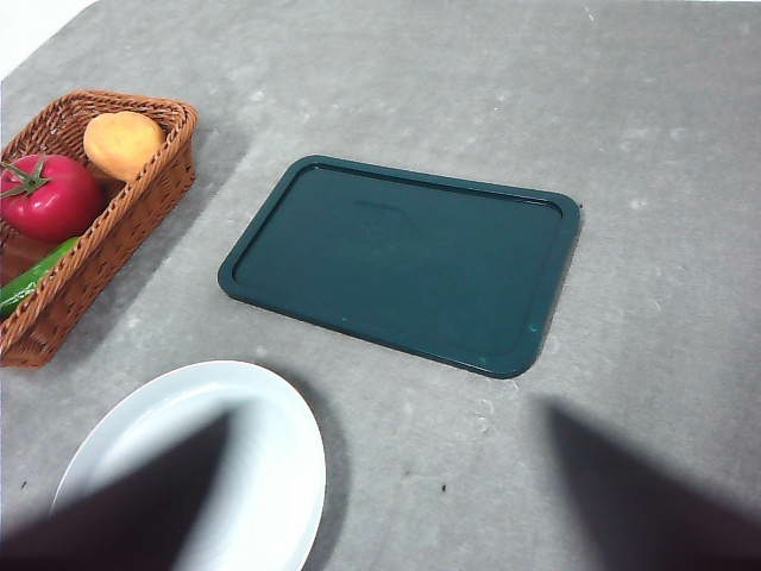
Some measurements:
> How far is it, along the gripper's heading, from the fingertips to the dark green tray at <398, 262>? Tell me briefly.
Looks like 0.30m.
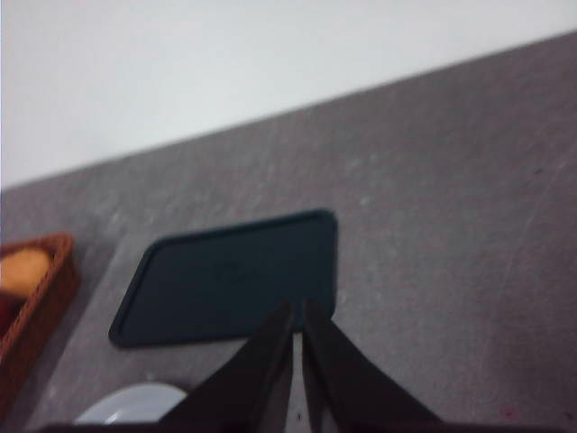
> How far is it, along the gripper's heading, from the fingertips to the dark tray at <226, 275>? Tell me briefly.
Looks like 0.32m.
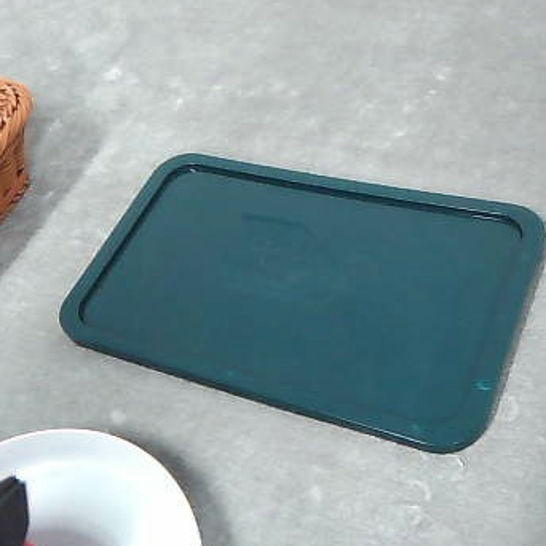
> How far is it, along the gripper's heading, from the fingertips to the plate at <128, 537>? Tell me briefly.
Looks like 0.19m.
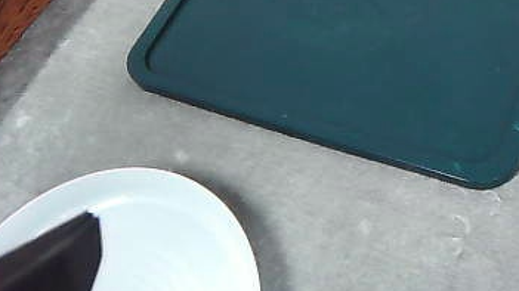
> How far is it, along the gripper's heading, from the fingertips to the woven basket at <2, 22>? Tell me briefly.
Looks like 0.34m.
